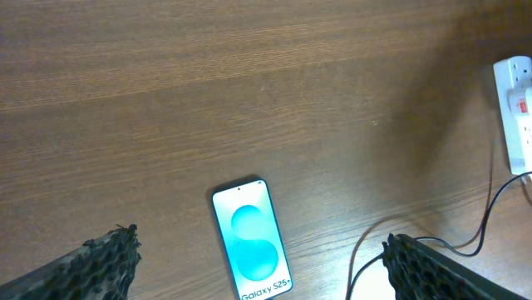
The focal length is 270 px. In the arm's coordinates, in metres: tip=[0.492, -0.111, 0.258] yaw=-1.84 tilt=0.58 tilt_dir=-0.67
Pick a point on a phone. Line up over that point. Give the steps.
Phone: at (244, 212)
Going straight down, the gripper lands at: (214, 189)
Offset right in the image ≈ 0.039 m
Offset up in the image ≈ -0.029 m
Image right, in the arm's axes = (cos(yaw), sin(yaw)) = (cos(-1.84), sin(-1.84)) = (-0.266, -0.964)
Image up, in the arm's axes = (-sin(yaw), cos(yaw)) = (0.964, -0.266)
Move = offset right × image right + offset up × image up = 0.039 × (-0.266, -0.964) + (-0.029) × (0.964, -0.266) = (-0.038, -0.030) m
New position = tip + move = (0.492, -0.111) + (-0.038, -0.030) = (0.454, -0.141) m
Length of the move = √((-0.038)² + (-0.030)²) = 0.048 m
Lined up to begin with (within 0.02 m)? 0.048 ≥ 0.02, so no
